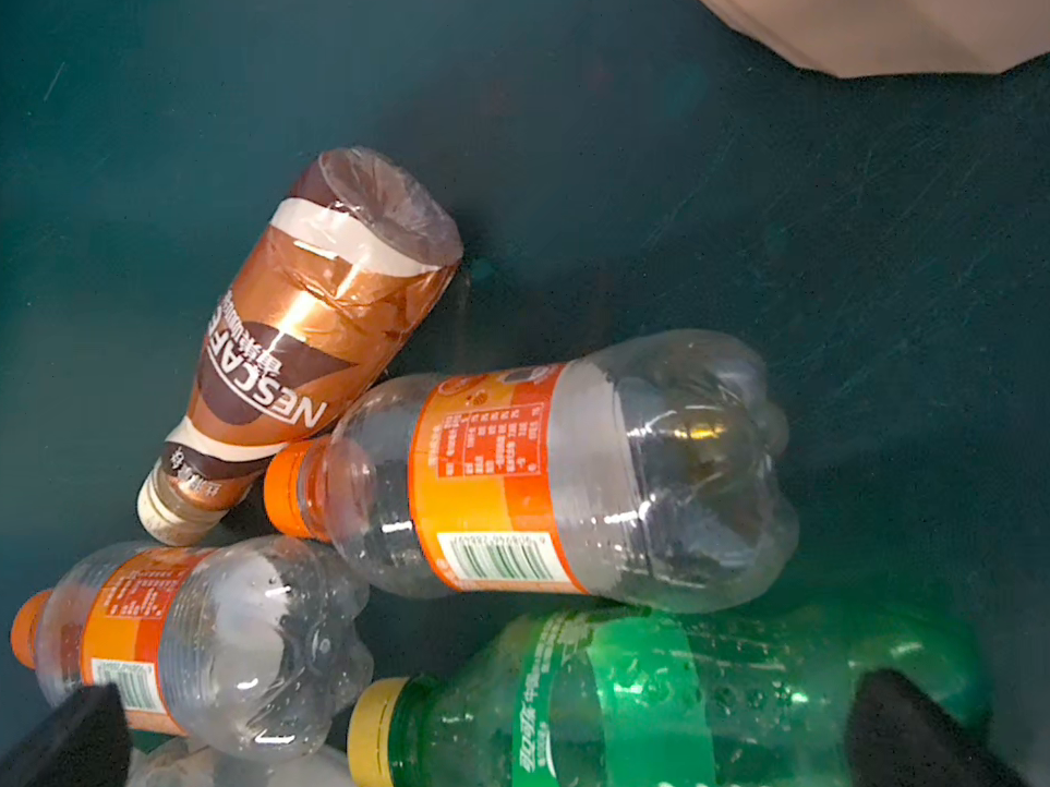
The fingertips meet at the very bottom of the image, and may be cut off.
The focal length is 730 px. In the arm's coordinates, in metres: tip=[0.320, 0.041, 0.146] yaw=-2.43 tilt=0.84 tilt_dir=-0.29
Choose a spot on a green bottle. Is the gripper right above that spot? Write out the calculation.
Green bottle: at (627, 749)
Spot straight below the gripper: (654, 611)
Offset right in the image ≈ -0.005 m
Offset up in the image ≈ -0.025 m
Image right, in the arm's axes = (cos(yaw), sin(yaw)) = (cos(-2.43), sin(-2.43)) = (-0.757, -0.653)
Image up, in the arm's axes = (-sin(yaw), cos(yaw)) = (0.653, -0.757)
Move = offset right · image right + offset up · image up = -0.005 · (-0.757, -0.653) + (-0.025) · (0.653, -0.757) = (-0.013, 0.022) m
New position = tip + move = (0.320, 0.041) + (-0.013, 0.022) = (0.307, 0.063) m
Distance to move = √((-0.013)² + 0.022²) = 0.026 m
Lined up (within 0.02 m)? 0.026 ≥ 0.02, so no
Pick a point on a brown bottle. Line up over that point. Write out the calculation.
Brown bottle: at (344, 277)
Spot straight below the gripper: (654, 611)
Offset right in the image ≈ -0.081 m
Offset up in the image ≈ 0.083 m
Image right, in the arm's axes = (cos(yaw), sin(yaw)) = (cos(-2.43), sin(-2.43)) = (-0.757, -0.653)
Image up, in the arm's axes = (-sin(yaw), cos(yaw)) = (0.653, -0.757)
Move = offset right · image right + offset up · image up = -0.081 · (-0.757, -0.653) + 0.083 · (0.653, -0.757) = (0.116, -0.010) m
New position = tip + move = (0.320, 0.041) + (0.116, -0.010) = (0.436, 0.031) m
Distance to move = √(0.116² + (-0.010)²) = 0.116 m
Lined up before the move (within 0.02 m)? 0.116 ≥ 0.02, so no
